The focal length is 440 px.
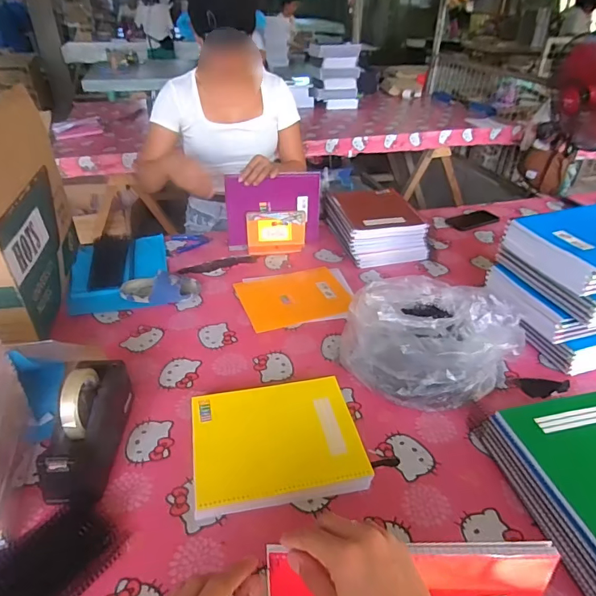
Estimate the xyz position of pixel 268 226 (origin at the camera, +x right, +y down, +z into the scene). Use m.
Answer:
(-0.082, -0.200, 1.232)

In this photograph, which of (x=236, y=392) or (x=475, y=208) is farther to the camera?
(x=475, y=208)

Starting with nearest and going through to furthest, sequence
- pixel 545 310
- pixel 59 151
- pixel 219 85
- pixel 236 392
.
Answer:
pixel 236 392
pixel 545 310
pixel 219 85
pixel 59 151

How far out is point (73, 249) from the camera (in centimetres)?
115.8

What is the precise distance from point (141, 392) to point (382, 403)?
0.437 meters

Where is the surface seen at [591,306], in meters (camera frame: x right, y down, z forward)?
(0.512, 0.014, 0.773)

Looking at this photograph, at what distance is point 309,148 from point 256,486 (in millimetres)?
2068

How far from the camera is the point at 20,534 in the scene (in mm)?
590

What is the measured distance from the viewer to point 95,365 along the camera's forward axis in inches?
28.57

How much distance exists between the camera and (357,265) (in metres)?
1.184

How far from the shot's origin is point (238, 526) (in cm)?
61.1

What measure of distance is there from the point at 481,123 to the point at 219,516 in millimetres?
2651

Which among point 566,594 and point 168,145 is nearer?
point 566,594

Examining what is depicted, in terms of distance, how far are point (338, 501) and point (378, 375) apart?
236 mm

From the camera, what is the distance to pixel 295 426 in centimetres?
71.7

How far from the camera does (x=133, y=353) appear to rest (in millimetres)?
899

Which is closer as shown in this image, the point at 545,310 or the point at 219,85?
the point at 545,310

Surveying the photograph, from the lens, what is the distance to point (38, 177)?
989 mm

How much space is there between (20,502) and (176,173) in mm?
771

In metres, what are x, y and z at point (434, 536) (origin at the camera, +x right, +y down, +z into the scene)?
(0.187, 0.326, 0.605)

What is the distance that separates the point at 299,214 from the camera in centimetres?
124.3

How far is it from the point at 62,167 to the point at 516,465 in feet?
6.897

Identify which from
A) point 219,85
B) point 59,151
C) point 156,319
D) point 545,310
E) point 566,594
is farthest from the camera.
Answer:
point 59,151
